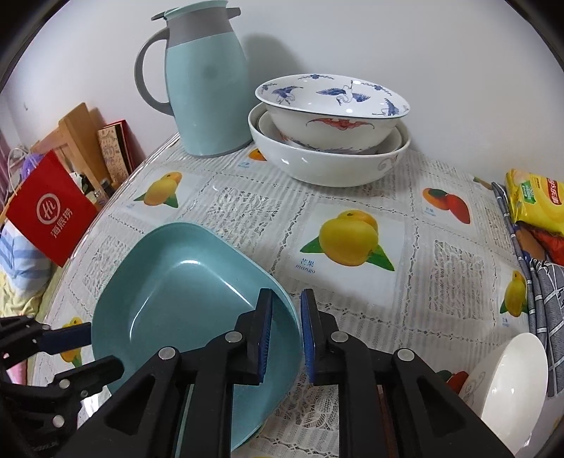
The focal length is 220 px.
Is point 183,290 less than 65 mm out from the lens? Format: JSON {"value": false}
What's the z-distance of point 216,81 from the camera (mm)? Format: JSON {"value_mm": 211}
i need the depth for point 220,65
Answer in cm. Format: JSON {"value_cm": 19.6}
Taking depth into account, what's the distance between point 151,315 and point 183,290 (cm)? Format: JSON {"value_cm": 3.6}
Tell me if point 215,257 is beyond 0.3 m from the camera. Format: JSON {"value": false}
